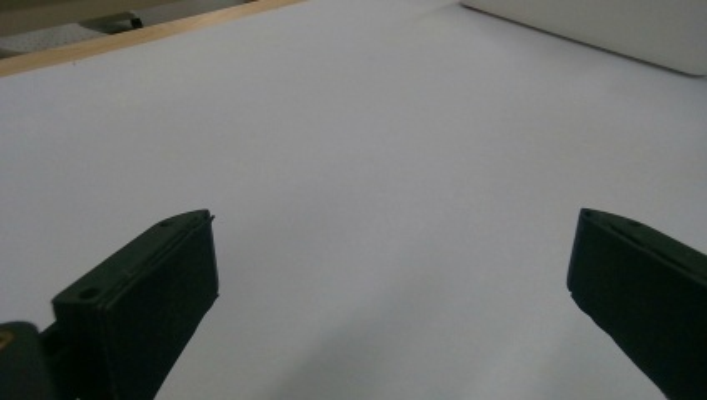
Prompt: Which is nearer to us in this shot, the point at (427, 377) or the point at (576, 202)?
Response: point at (427, 377)

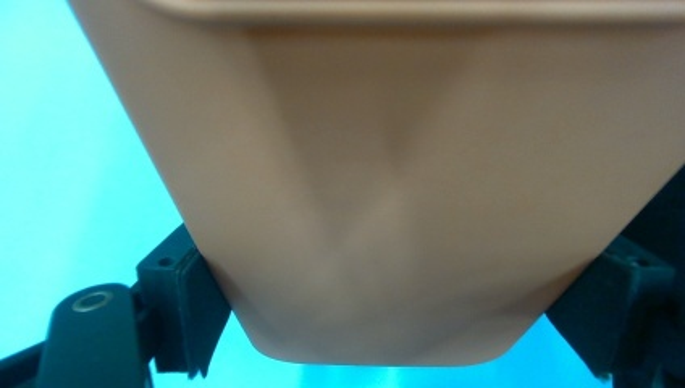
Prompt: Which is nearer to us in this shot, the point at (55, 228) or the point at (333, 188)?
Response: point at (333, 188)

